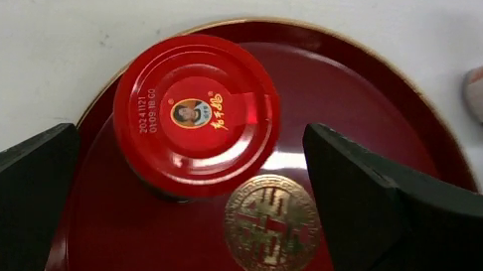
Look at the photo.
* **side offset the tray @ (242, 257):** right by 33 mm
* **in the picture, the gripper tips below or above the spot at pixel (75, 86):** below
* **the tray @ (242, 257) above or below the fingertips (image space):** below
